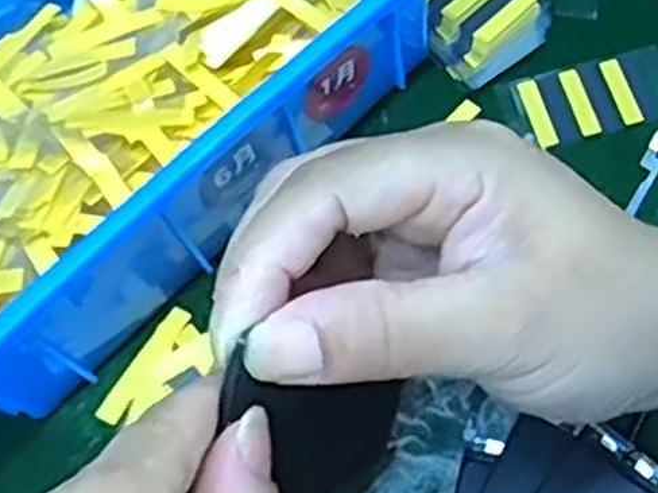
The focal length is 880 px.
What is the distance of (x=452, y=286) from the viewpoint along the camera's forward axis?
0.190 meters

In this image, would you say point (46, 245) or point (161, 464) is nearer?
point (161, 464)

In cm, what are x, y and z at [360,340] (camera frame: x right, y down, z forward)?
(0.8, 1.9, 18.7)

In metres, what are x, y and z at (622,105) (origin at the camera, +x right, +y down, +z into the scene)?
(0.111, -0.053, 0.317)

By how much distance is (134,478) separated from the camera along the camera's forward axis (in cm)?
16.5

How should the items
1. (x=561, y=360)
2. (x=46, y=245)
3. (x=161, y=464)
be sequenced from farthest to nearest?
(x=46, y=245) → (x=561, y=360) → (x=161, y=464)

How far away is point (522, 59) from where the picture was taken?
0.326 metres

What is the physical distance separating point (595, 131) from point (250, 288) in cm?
17.6

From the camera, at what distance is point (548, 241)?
191 mm

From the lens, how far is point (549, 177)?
200 millimetres

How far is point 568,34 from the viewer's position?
0.335 m

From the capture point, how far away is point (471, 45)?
33.0 cm

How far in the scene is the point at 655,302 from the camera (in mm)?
193

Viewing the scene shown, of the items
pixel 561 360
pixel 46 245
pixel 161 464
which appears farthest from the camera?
pixel 46 245

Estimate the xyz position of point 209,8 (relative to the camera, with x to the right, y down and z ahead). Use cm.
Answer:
(-4.1, -8.7, 33.2)

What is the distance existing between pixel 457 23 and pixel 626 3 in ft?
0.234

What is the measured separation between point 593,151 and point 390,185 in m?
0.146

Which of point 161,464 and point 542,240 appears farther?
point 542,240

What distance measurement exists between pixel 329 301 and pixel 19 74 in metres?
0.189

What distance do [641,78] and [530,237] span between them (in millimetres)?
160

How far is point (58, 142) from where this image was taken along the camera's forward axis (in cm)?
31.3
